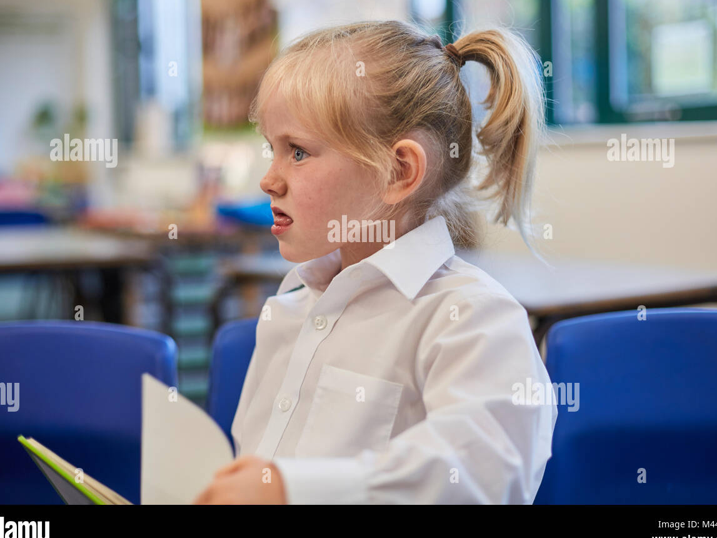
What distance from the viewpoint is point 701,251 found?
2248 millimetres

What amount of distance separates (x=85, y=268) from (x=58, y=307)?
2.81 m

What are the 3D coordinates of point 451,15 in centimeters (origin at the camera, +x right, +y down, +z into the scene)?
(40, -109, 346)

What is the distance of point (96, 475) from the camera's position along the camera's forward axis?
3.77 ft

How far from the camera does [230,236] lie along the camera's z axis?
302cm

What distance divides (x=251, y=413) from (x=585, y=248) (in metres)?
1.93

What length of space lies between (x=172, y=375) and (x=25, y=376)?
215mm

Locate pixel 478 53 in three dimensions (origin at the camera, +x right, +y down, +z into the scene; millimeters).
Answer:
(143, -256, 954)

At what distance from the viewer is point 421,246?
2.85ft

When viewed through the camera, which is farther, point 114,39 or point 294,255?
point 114,39

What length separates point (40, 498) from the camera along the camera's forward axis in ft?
3.70

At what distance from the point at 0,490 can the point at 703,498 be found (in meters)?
0.96

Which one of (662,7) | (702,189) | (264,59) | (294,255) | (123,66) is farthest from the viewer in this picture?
(123,66)

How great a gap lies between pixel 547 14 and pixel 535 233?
2.29 metres

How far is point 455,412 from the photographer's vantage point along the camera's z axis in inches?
26.0

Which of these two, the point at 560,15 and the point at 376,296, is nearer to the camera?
the point at 376,296

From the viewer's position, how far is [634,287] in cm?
173

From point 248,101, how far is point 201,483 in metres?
4.62

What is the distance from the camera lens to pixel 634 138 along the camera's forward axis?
2.71 meters

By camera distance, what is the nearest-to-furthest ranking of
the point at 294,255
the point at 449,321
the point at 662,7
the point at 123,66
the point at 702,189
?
the point at 449,321 → the point at 294,255 → the point at 702,189 → the point at 662,7 → the point at 123,66

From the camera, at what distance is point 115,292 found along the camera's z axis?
11.1ft

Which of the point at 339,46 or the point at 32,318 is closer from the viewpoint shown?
the point at 339,46

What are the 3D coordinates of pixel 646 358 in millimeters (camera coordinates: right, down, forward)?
(397, 123, 1109)
